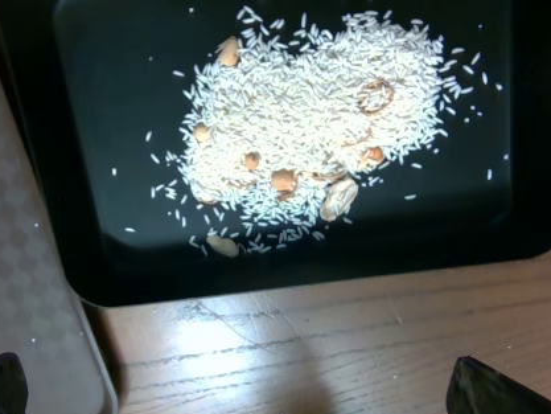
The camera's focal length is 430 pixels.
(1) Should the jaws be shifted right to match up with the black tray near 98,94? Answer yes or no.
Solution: no
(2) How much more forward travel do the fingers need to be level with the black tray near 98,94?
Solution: 7.5 in.
